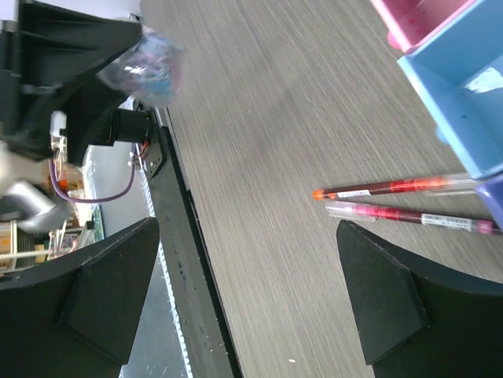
How far left/right must the TCP travel to sit in line with the pink bin @ [421, 20]? Don't use digits. -> Right by thirteen centimetres
What's the remaining forward stroke to the pink bin @ [421, 20]? Don't use digits. -> Fifteen centimetres
